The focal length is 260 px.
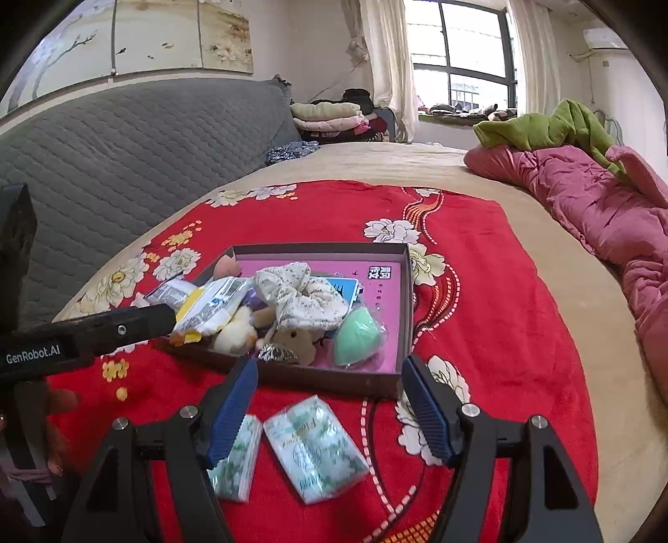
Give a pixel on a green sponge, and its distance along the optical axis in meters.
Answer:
[358, 336], 0.216 meters

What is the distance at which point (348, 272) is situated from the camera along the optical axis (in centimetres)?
36.6

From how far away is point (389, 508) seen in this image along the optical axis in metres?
0.13

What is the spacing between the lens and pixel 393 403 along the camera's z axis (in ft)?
0.66

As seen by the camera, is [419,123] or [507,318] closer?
[507,318]

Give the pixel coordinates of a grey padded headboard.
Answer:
[125, 141]

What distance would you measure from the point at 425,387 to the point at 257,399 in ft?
0.57

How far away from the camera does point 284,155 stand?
49.68 inches

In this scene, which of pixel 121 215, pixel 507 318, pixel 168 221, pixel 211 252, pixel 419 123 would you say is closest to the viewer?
pixel 507 318

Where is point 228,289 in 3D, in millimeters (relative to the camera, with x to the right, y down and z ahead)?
(-112, -4, 266)

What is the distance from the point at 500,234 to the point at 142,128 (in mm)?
1068

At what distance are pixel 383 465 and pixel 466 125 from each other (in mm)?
2982

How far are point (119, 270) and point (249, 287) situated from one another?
39.8 cm

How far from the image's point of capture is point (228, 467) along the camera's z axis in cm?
14.8

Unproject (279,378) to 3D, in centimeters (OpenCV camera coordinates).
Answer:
(-4.6, 7.7, 21.8)

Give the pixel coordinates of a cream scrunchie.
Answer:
[301, 294]

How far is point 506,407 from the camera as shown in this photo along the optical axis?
177mm

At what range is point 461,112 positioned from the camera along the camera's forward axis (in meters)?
2.00

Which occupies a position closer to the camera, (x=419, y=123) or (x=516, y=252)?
(x=516, y=252)

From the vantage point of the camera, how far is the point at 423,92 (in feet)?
7.56
